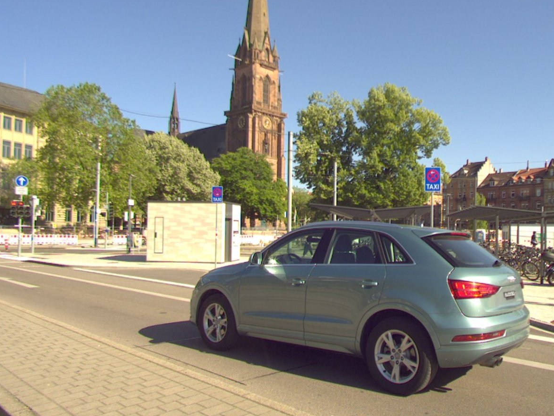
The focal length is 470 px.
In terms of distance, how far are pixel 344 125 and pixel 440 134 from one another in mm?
15632

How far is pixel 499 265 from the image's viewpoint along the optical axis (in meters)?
3.71

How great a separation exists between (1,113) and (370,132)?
56266mm

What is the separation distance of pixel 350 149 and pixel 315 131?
5645 mm

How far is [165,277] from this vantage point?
1676 centimetres

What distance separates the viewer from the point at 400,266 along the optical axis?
4321 millimetres

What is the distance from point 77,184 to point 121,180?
40.2 feet

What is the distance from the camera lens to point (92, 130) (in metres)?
65.8

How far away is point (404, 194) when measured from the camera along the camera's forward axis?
5608 cm

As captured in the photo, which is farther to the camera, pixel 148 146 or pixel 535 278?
pixel 148 146

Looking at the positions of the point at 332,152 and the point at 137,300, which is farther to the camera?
the point at 332,152

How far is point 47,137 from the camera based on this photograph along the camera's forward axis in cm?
7213

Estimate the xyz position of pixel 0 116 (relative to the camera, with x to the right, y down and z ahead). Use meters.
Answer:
(-41.19, -13.30, 77.99)

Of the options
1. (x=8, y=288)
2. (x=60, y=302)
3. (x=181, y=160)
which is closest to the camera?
(x=60, y=302)

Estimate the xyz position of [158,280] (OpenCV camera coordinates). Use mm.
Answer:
(-3800, 2292, 16085)

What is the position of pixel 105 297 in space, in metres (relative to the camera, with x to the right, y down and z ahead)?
(-3.91, 2.01, 11.56)

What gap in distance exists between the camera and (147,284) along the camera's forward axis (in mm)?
14883

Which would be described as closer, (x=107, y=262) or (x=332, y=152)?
(x=107, y=262)

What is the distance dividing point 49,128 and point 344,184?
41221 millimetres

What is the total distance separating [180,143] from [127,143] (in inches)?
474

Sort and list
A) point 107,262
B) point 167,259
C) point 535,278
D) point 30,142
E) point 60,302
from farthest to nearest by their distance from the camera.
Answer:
point 30,142 → point 107,262 → point 167,259 → point 60,302 → point 535,278

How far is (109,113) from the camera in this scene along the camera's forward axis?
6967 centimetres

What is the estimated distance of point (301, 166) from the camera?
2404 inches
